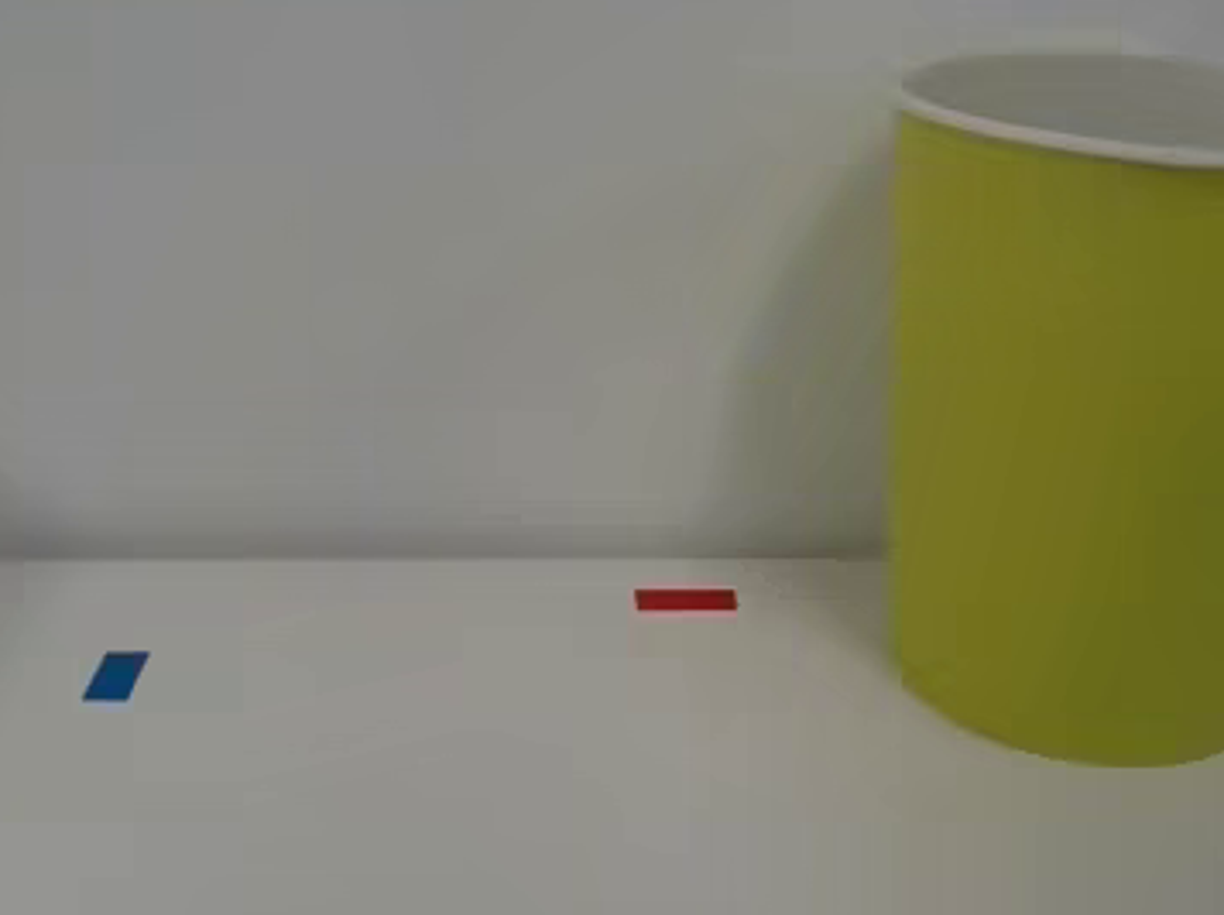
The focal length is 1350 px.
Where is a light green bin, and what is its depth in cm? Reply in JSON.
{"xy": [1143, 416], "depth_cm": 42.8}
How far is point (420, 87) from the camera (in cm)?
54.3
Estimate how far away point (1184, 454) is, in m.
0.43
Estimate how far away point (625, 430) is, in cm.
61.9
